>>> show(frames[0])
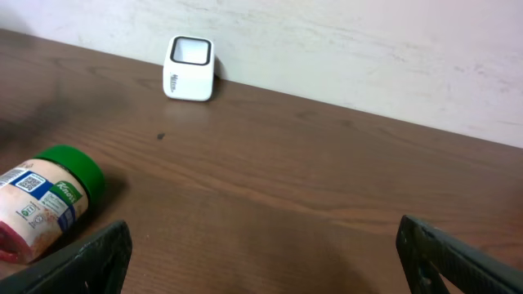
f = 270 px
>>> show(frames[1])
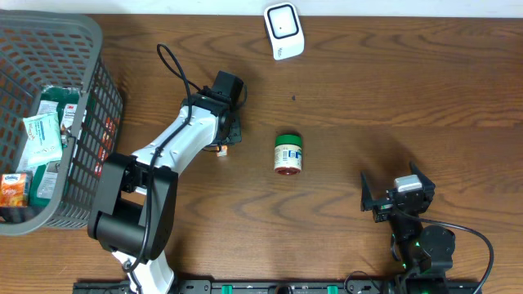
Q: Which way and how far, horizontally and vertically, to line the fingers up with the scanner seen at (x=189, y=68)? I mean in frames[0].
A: Left: 12.5 centimetres / up: 0.2 centimetres.
